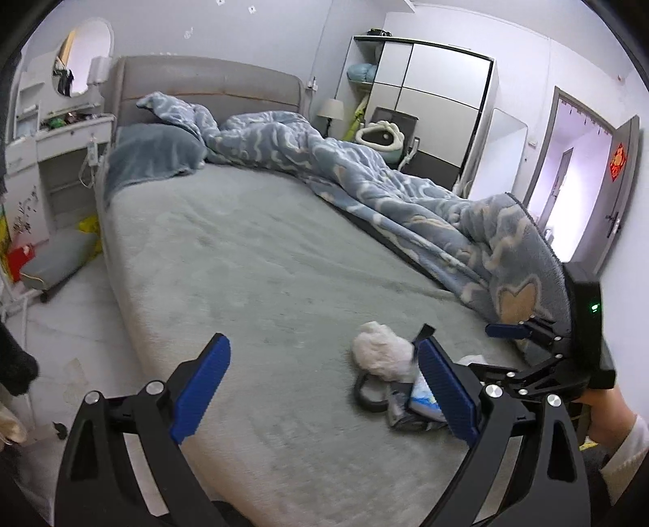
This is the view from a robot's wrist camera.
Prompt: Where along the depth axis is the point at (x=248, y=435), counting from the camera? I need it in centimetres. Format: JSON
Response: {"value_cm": 18.9}

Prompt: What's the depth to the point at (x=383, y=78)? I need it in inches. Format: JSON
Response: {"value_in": 73.2}

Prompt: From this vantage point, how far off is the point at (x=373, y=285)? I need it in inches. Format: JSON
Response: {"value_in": 16.7}

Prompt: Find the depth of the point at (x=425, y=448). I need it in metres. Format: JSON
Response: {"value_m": 0.192}

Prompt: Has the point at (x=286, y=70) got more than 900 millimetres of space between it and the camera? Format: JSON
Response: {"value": true}

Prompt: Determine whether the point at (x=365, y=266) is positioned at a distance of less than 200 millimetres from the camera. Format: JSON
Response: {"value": false}

